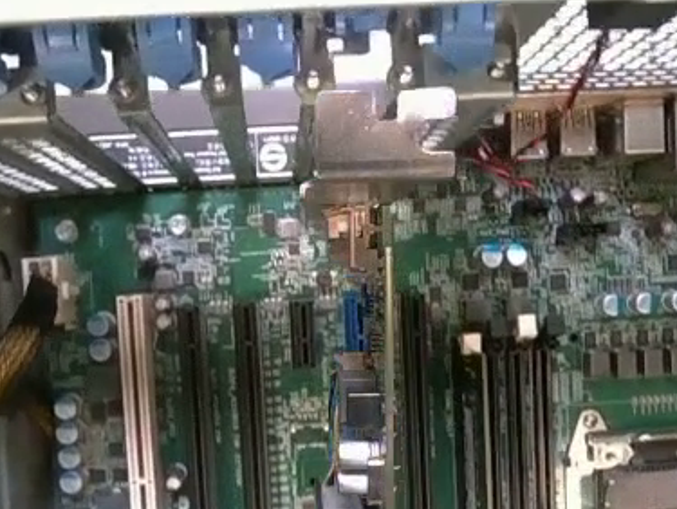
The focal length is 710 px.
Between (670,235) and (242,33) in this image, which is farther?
(670,235)

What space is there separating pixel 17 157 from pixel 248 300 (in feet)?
0.33

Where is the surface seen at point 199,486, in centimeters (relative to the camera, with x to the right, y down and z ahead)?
(-5.1, 8.5, 25.0)

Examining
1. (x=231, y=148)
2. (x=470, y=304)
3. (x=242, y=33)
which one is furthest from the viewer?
(x=470, y=304)

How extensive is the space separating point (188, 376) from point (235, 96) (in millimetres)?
131

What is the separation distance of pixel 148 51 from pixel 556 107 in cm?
16.0

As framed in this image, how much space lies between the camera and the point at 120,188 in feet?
0.84

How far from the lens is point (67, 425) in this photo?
0.25 meters

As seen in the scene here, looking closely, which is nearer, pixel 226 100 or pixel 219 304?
pixel 226 100

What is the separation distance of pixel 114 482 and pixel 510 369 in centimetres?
15.4

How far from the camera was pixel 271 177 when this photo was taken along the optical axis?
0.26 metres

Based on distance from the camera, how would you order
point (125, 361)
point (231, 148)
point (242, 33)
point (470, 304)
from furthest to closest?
point (470, 304) > point (125, 361) > point (231, 148) > point (242, 33)

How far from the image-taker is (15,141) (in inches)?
6.71

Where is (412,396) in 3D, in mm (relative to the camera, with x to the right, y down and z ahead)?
(27, 53, 262)

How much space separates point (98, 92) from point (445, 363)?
165 millimetres

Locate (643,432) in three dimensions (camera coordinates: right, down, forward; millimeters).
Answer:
(116, 68, 271)

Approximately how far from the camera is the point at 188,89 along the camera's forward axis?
15.7 cm

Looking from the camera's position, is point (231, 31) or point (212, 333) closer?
point (231, 31)

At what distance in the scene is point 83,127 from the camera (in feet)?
0.56

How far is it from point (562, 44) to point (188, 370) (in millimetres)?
161

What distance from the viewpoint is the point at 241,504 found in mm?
258

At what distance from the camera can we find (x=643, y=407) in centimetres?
27.4

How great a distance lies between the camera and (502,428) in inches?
10.56
